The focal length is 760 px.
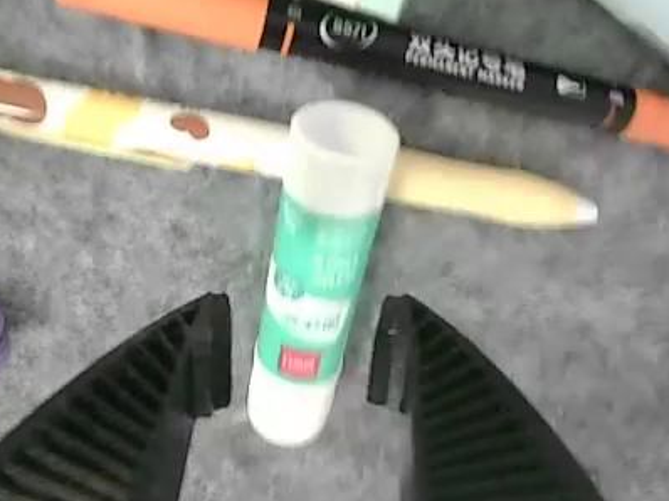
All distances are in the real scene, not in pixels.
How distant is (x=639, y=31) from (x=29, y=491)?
13.3 cm

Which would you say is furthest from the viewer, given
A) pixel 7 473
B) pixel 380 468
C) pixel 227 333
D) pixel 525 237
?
pixel 380 468

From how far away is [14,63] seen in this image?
0.152 metres

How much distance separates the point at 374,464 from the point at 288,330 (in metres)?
0.064

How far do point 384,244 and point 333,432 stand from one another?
56mm

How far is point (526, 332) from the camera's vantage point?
18.7 cm

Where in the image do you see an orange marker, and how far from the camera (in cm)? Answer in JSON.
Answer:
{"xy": [416, 46], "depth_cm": 14.8}

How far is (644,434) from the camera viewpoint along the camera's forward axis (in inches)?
7.96

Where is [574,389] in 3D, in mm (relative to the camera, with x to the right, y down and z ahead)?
(59, 34, 195)

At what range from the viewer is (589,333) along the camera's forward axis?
0.615 feet

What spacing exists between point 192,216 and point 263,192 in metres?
0.017

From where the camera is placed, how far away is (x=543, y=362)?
0.191 meters

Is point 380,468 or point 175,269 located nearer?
point 175,269

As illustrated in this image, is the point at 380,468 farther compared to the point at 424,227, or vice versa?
the point at 380,468

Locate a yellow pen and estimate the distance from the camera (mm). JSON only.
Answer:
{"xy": [165, 126], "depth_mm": 153}

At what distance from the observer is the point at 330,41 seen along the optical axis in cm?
14.6

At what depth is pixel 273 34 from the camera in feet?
0.472

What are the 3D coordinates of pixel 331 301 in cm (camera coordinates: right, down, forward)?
(-0.1, 1.0, 15.4)

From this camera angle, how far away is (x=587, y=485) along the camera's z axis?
89 mm

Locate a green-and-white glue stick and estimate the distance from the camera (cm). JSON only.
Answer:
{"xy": [318, 273], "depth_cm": 14.8}
